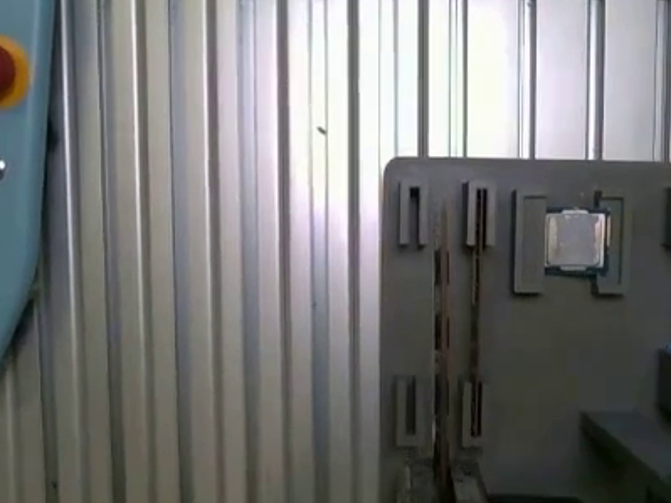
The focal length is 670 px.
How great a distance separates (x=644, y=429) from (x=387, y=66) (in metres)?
0.242

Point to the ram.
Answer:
(443, 328)

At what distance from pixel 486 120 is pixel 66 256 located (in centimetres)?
25.2

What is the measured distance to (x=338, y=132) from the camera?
384mm

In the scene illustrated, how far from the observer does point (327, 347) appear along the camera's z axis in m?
0.386

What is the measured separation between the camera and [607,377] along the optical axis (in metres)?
0.364

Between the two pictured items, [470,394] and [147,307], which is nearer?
[470,394]

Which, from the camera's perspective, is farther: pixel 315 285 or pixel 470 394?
pixel 315 285

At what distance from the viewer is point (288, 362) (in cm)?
38.6

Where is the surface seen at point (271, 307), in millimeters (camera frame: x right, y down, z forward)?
(-36, 32, 386)

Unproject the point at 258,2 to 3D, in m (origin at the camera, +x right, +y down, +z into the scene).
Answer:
(-0.042, -0.138, 0.386)

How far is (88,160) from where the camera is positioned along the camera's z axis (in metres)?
0.393

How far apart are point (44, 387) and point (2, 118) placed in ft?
0.499

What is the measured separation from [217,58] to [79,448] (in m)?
0.239

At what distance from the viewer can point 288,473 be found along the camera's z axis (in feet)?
1.265

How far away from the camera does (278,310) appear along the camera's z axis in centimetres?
38.5

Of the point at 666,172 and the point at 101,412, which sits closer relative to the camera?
the point at 666,172

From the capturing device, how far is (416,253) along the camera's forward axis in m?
0.372
